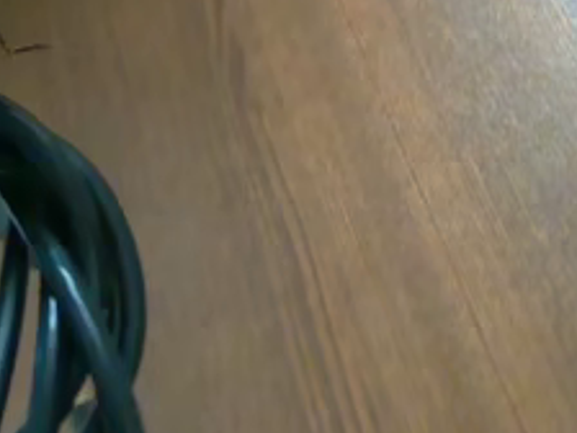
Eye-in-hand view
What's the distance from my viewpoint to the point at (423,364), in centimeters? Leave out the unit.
43.4

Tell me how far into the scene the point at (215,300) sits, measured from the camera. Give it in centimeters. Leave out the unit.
50.4

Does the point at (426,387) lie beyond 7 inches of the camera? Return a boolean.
true

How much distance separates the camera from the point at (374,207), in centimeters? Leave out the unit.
47.0

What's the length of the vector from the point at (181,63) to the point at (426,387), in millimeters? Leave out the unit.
273

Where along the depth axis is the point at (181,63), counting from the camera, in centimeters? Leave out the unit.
56.5

